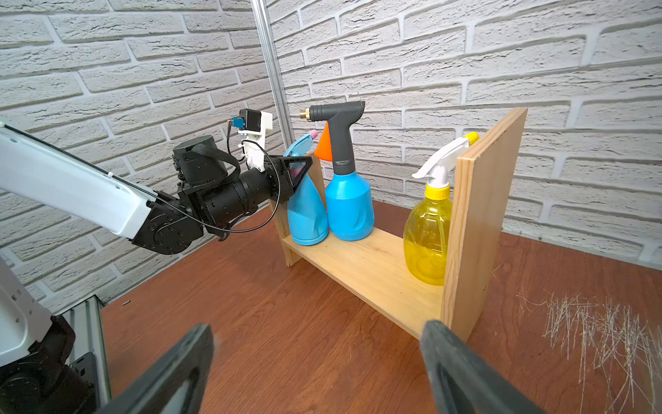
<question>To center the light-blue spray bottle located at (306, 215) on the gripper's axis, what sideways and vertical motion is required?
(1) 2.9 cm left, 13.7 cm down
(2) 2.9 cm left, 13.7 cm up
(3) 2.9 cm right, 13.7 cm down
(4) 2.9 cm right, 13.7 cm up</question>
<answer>1</answer>
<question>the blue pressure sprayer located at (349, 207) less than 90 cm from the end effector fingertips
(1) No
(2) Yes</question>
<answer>2</answer>
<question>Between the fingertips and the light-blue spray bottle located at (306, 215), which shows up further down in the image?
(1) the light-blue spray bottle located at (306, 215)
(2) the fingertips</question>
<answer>2</answer>
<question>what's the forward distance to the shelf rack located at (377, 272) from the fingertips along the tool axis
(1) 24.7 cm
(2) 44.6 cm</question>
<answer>1</answer>
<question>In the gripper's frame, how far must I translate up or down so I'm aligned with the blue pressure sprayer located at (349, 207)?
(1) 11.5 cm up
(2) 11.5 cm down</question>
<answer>2</answer>
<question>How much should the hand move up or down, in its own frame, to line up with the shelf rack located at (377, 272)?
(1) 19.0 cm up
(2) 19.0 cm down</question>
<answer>2</answer>
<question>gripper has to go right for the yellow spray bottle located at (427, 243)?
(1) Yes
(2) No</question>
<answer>1</answer>
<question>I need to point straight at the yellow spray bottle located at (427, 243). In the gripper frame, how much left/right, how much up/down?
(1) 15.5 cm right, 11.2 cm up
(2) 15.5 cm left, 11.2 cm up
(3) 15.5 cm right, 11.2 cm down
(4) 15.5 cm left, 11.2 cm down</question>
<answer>3</answer>
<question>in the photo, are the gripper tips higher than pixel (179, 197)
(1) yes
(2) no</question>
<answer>2</answer>
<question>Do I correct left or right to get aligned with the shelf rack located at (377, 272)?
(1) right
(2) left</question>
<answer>1</answer>
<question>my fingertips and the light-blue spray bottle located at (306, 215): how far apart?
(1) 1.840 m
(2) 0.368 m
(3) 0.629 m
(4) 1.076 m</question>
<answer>2</answer>
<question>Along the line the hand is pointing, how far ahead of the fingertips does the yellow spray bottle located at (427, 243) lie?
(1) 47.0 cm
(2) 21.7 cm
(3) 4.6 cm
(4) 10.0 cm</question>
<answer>2</answer>
